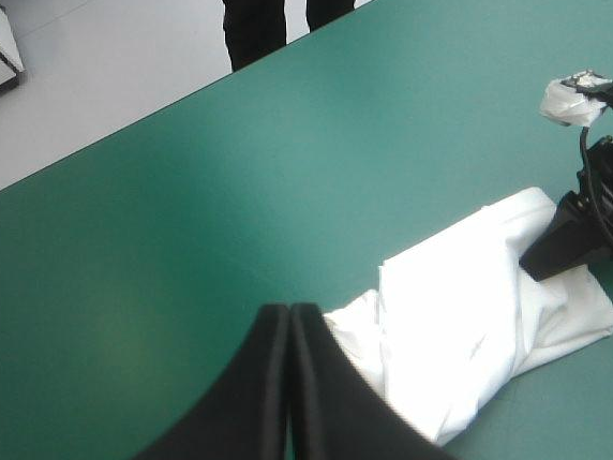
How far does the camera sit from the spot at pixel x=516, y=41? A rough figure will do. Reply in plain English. Looking through the camera, the spot at pixel x=516, y=41 is about 58 cm away.
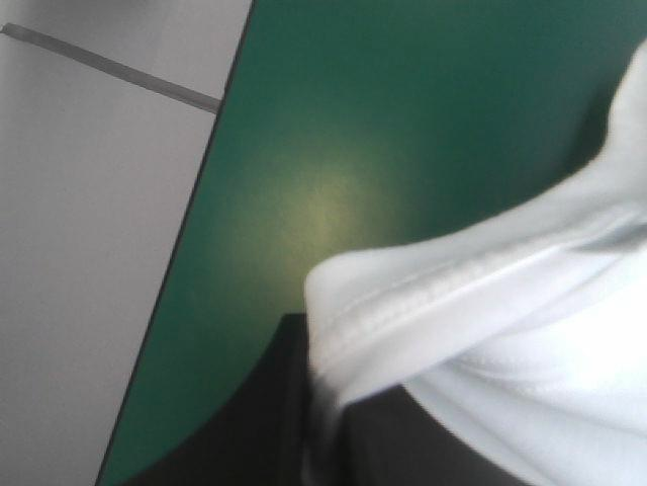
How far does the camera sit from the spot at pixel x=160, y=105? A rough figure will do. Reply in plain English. Looking through the camera, the spot at pixel x=160, y=105 is about 32 cm away.
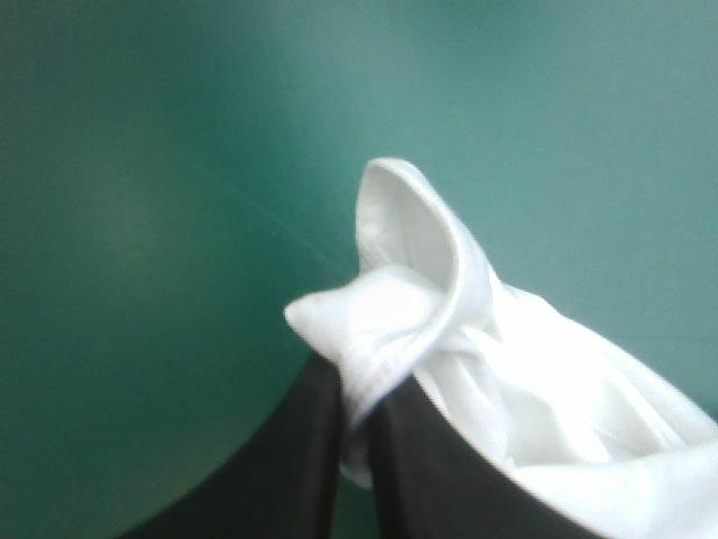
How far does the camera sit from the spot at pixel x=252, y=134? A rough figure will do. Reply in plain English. Looking through the camera, the spot at pixel x=252, y=134 is about 24 cm away.
